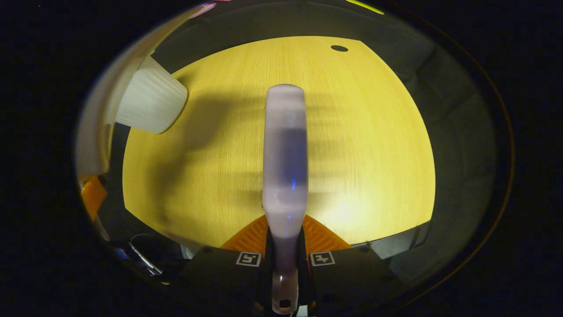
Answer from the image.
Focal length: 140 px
Of the point at (179, 171) and the point at (202, 81), the one with the larger depth is the point at (202, 81).
Of the point at (169, 140) and the point at (362, 101), the one with the larger depth is the point at (169, 140).
Of the point at (333, 96) and the point at (215, 106), the one with the larger depth is the point at (215, 106).
